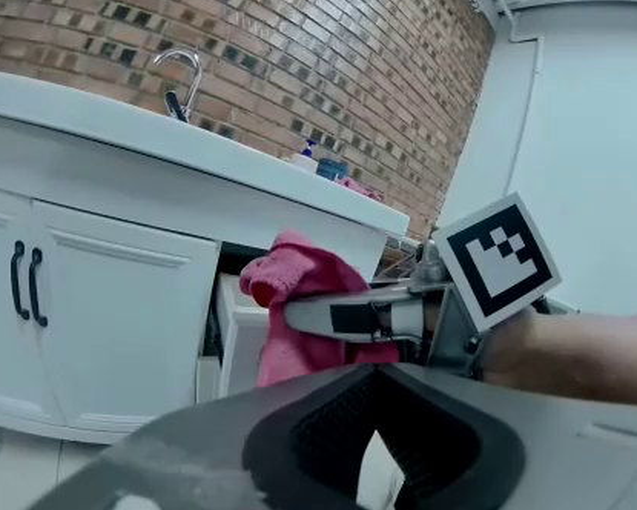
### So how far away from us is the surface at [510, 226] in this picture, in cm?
Roughly 10 cm.

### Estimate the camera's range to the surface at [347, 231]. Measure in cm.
Roughly 46 cm.

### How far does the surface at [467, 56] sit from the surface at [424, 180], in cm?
Roughly 89 cm.

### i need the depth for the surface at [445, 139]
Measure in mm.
Roughly 1084 mm.

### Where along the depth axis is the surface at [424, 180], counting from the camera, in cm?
Roughly 112 cm.

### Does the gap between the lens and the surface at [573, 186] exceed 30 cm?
Yes.

